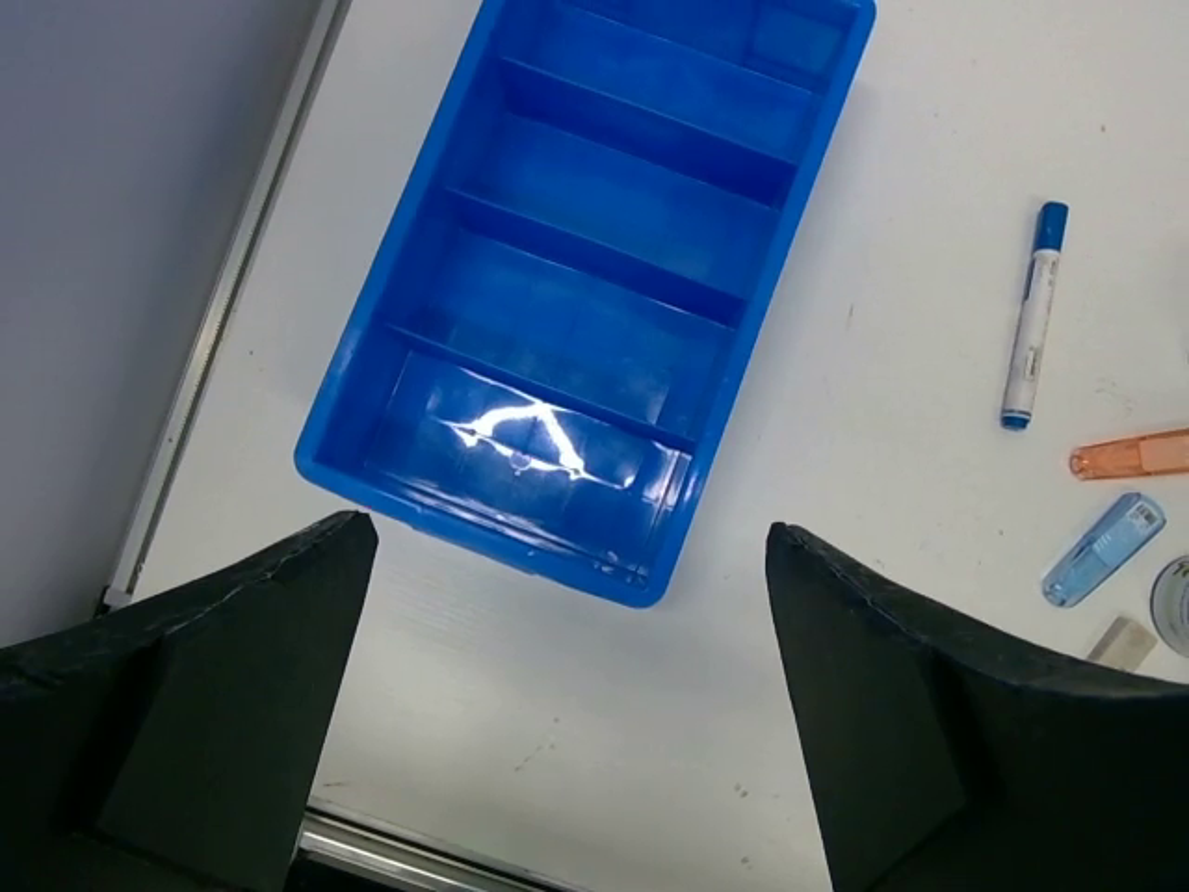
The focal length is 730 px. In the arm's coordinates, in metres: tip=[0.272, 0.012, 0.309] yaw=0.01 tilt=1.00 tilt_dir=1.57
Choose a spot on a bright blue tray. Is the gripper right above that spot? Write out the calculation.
Bright blue tray: at (526, 398)
Going straight down, the gripper lands at: (575, 538)
Offset right in the picture ≈ -0.031 m
Offset up in the picture ≈ 0.085 m
Picture right, in the arm's axes = (cos(yaw), sin(yaw)) = (cos(0.01), sin(0.01)) = (1.000, 0.010)
Picture up, in the arm's axes = (-sin(yaw), cos(yaw)) = (-0.010, 1.000)
Move = offset right × picture right + offset up × picture up = -0.031 × (1.000, 0.010) + 0.085 × (-0.010, 1.000) = (-0.032, 0.085) m
New position = tip + move = (0.272, 0.012) + (-0.032, 0.085) = (0.240, 0.097) m
Length of the move = √((-0.032)² + 0.085²) = 0.091 m
Lined up (within 0.02 m)? 0.091 ≥ 0.02, so no
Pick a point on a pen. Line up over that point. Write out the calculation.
Pen: at (1054, 214)
Going straight down, the gripper lands at: (575, 538)
Offset right in the picture ≈ 0.294 m
Offset up in the picture ≈ 0.203 m
Picture right, in the arm's axes = (cos(yaw), sin(yaw)) = (cos(0.01), sin(0.01)) = (1.000, 0.010)
Picture up, in the arm's axes = (-sin(yaw), cos(yaw)) = (-0.010, 1.000)
Move = offset right × picture right + offset up × picture up = 0.294 × (1.000, 0.010) + 0.203 × (-0.010, 1.000) = (0.292, 0.206) m
New position = tip + move = (0.272, 0.012) + (0.292, 0.206) = (0.564, 0.218) m
Length of the move = √(0.292² + 0.206²) = 0.357 m
Lined up before the move (within 0.02 m)? 0.357 ≥ 0.02, so no
